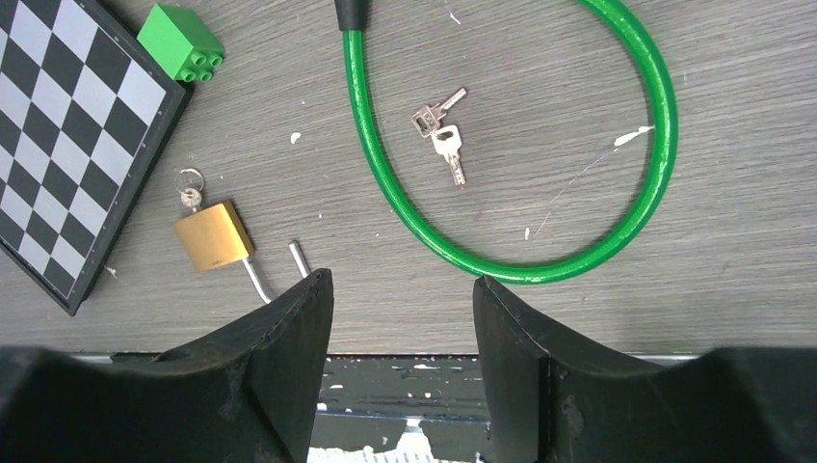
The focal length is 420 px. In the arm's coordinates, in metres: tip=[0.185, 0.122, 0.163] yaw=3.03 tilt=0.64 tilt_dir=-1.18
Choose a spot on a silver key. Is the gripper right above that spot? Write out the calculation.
Silver key: at (446, 139)
Going straight down, the gripper lands at: (482, 190)
Error right in the picture ≈ -0.025 m
Error up in the picture ≈ 0.033 m
Picture right, in the arm's axes = (cos(yaw), sin(yaw)) = (cos(3.03), sin(3.03)) = (-0.994, 0.111)
Picture up, in the arm's axes = (-sin(yaw), cos(yaw)) = (-0.111, -0.994)
Move = error right * picture right + error up * picture up = -0.025 * (-0.994, 0.111) + 0.033 * (-0.111, -0.994) = (0.021, -0.036) m
Goal = tip + move = (0.185, 0.122) + (0.021, -0.036) = (0.206, 0.086) m
Length of the move = sqrt(0.021^2 + (-0.036)^2) = 0.042 m
Lined up (within 0.02 m)? 0.042 >= 0.02, so no
